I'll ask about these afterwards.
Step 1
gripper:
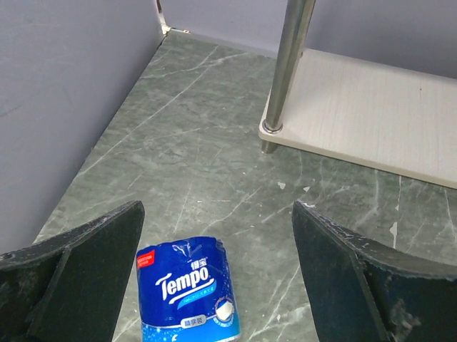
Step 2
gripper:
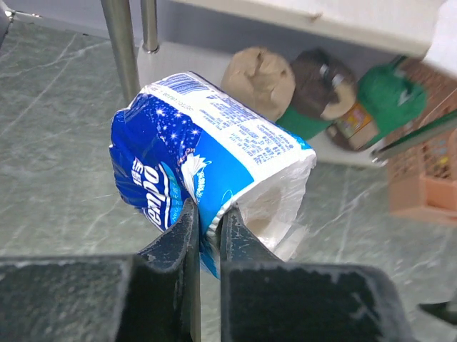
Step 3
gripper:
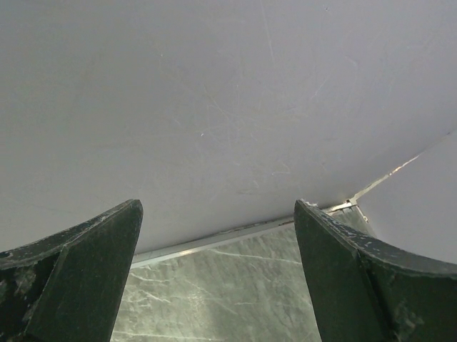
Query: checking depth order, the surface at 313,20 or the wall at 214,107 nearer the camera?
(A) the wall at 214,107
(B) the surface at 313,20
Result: B
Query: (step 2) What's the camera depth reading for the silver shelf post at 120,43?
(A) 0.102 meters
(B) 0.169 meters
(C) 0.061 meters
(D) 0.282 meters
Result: D
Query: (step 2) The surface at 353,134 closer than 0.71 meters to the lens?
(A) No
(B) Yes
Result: B
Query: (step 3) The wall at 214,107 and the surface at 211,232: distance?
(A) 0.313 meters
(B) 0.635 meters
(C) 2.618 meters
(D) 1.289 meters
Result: A
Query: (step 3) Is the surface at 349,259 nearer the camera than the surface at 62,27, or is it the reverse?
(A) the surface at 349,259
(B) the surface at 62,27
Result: A
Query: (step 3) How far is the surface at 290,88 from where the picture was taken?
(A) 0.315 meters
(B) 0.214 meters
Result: B
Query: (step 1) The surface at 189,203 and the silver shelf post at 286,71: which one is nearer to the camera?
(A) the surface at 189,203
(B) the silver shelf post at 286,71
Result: B
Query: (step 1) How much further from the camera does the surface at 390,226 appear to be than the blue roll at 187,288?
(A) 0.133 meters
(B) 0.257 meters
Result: A
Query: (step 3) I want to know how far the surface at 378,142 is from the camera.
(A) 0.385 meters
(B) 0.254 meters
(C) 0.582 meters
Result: A
